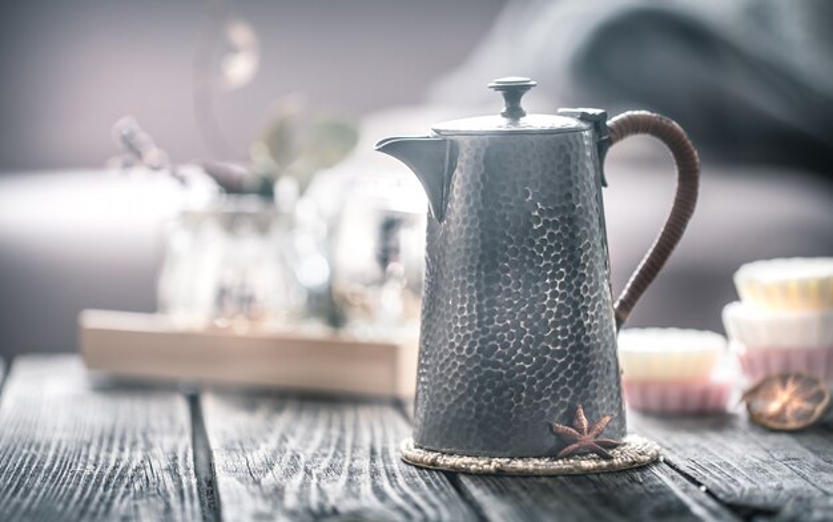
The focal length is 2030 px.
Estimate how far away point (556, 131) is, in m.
1.116
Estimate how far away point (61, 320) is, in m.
2.129
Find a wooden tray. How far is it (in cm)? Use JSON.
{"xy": [244, 356], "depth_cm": 152.9}
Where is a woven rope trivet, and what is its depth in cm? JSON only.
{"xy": [535, 465], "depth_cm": 110.2}
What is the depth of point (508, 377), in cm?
111.4
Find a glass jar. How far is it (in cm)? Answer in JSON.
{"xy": [232, 268], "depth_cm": 156.7}
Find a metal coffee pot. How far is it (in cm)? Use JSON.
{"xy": [526, 272], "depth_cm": 111.4}
